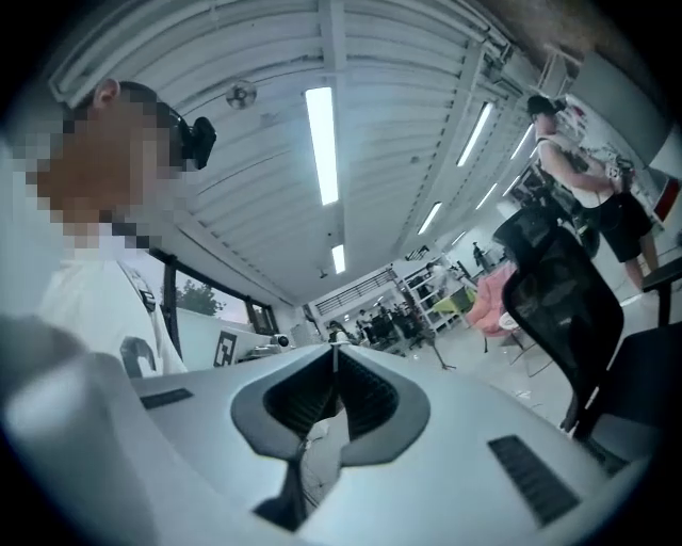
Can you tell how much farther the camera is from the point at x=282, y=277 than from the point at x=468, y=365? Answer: approx. 1.9 metres
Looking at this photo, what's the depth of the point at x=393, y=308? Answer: approx. 3.7 metres
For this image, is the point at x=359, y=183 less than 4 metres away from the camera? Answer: yep
